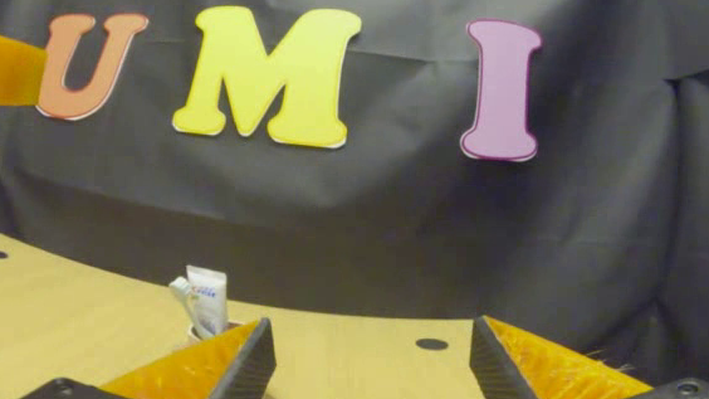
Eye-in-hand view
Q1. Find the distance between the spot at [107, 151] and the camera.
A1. 722 millimetres

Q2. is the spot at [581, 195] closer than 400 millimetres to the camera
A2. Nope

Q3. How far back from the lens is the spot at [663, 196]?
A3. 683 millimetres

